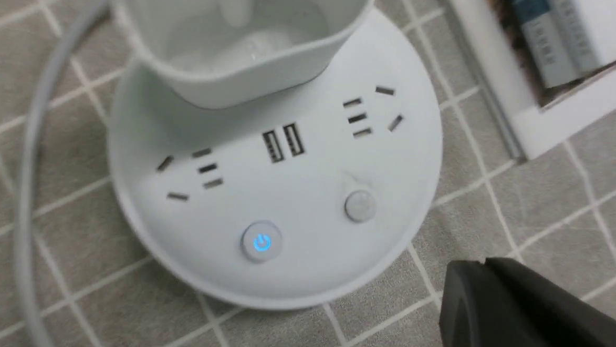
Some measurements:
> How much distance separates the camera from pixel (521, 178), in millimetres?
Pixel (521, 178) sits about 233 millimetres away.
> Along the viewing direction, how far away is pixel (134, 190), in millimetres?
186 millimetres or so.
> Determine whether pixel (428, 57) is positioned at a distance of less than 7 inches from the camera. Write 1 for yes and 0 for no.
0
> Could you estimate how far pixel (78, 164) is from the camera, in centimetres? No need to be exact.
It's roughly 21 centimetres from the lens.
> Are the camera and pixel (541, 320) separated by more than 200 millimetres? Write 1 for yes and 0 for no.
0
